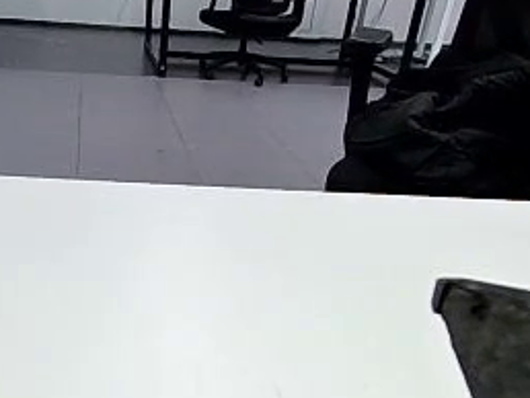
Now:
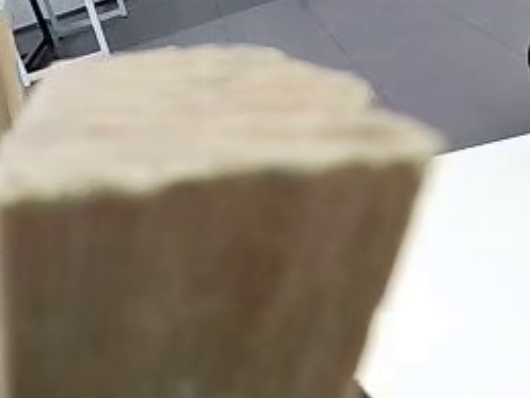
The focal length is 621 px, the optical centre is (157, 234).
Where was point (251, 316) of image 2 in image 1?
moved
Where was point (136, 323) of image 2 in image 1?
moved
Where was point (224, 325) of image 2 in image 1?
moved
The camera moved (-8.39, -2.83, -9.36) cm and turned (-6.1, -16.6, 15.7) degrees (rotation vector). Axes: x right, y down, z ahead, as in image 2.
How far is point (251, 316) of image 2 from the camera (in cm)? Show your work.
Match in image 1: it moved, so can't triangulate
Depth ≈ 5.0 cm
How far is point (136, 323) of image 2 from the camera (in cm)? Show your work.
Match in image 1: it moved, so can't triangulate
Depth ≈ 5.0 cm
